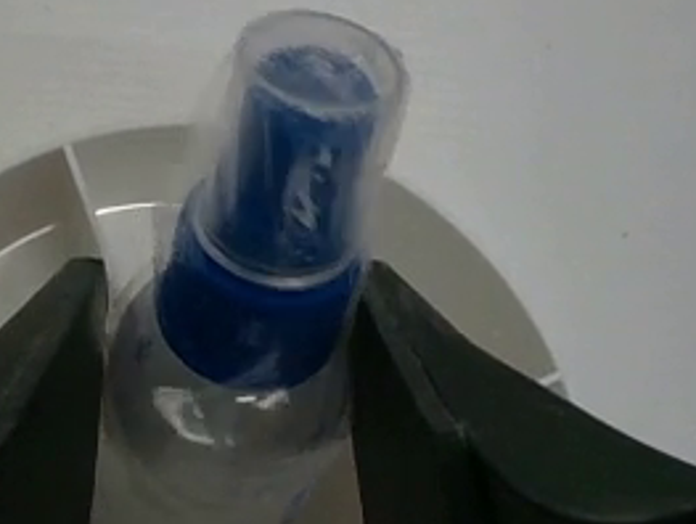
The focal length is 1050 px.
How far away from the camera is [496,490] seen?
0.073m

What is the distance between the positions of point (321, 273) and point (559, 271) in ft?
0.665

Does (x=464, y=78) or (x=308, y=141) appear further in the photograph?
(x=464, y=78)

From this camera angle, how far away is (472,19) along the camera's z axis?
0.321 m

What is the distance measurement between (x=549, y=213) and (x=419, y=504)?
23.6 centimetres

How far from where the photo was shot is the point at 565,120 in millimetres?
325

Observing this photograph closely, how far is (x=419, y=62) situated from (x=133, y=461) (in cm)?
19.7

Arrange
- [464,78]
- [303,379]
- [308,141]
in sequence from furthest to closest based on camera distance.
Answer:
[464,78], [303,379], [308,141]

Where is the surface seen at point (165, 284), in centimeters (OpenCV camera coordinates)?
(-2.3, 0.3, 13.1)

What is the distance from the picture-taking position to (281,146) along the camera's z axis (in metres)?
0.115

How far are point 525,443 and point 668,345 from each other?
0.250m

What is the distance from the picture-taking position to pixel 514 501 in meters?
0.069

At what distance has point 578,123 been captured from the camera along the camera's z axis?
326mm

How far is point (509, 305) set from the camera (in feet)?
0.683

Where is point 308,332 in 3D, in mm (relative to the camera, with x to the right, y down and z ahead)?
(-5, 8, 129)

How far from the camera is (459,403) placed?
0.313 ft

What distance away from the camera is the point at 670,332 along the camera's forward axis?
0.324 m

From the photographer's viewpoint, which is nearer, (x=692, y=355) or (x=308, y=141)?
(x=308, y=141)

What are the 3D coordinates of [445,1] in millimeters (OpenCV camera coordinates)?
(30, -81, 320)

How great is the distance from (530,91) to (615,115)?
0.094 feet

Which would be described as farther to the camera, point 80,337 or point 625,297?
point 625,297

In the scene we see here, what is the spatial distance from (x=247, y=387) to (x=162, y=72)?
178 mm

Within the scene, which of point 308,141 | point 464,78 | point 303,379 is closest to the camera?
point 308,141
